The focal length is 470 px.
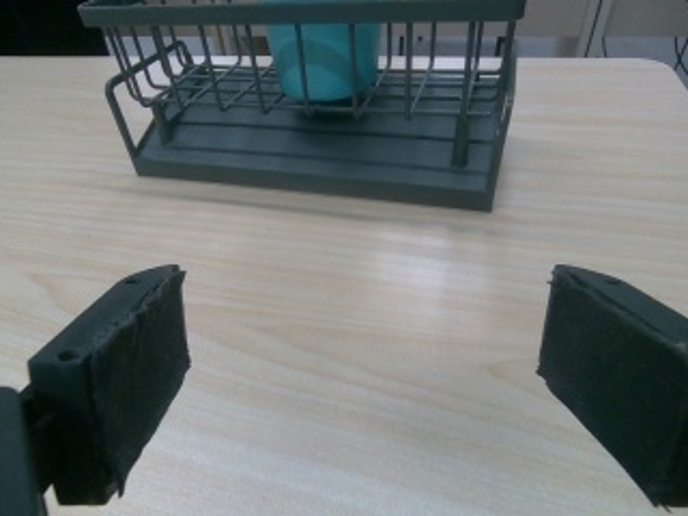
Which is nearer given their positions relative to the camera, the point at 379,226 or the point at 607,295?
the point at 607,295

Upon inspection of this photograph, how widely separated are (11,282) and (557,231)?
285 mm

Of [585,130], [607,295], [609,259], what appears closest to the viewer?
[607,295]

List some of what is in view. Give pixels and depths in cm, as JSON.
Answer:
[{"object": "basket", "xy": [317, 162], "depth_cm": 27.4}, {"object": "cup", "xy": [325, 50], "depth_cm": 24.2}]

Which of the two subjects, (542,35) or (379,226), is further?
(542,35)

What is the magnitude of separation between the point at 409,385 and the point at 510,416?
0.036 metres

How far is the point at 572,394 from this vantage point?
9.1cm

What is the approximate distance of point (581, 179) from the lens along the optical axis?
0.273 m

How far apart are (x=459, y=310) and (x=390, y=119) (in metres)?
0.133

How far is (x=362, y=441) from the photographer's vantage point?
0.536ft

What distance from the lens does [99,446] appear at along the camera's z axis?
2.40 inches

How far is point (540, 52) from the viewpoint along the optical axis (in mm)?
1444

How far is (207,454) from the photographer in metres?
0.162

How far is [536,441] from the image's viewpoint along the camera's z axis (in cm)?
16.0

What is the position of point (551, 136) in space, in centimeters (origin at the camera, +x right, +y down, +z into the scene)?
(13.5, -7.9, 31.1)

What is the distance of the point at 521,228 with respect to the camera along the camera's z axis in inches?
9.56

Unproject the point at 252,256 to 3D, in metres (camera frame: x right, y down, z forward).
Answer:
(-0.048, -0.001, 0.240)

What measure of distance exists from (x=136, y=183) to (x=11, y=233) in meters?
0.079
